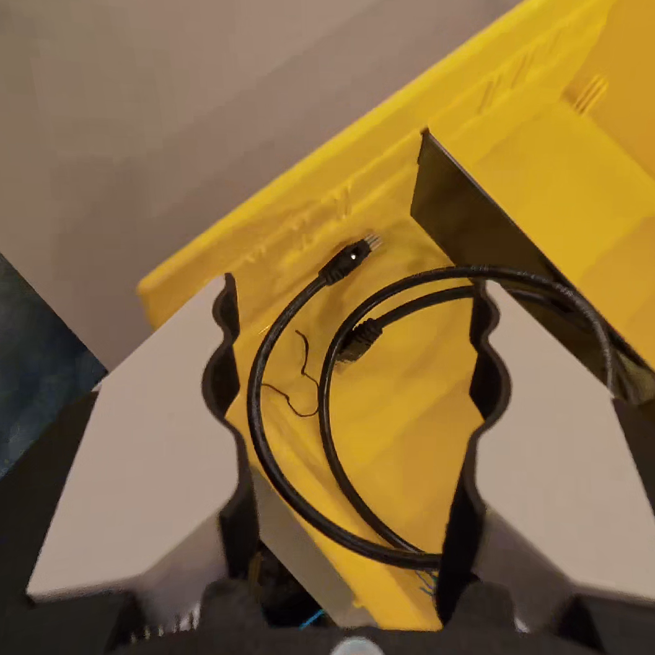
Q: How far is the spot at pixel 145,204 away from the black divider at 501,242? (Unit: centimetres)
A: From the spot at pixel 145,204 to the black divider at 501,242 it is 20.2 centimetres.
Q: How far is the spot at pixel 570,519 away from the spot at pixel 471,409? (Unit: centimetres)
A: From the spot at pixel 570,519 to the spot at pixel 471,409 it is 20.5 centimetres.
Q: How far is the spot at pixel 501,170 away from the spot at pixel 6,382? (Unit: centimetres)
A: From the spot at pixel 501,170 to the spot at pixel 6,382 it is 35.1 centimetres.
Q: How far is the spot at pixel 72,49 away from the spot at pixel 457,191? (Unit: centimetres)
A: From the spot at pixel 72,49 to the spot at pixel 457,191 it is 26.1 centimetres.
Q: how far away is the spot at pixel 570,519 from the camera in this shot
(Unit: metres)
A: From the lens, the spot at pixel 570,519 is about 0.067 metres away.
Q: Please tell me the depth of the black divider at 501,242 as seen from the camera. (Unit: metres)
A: The black divider at 501,242 is at a depth of 0.228 metres.
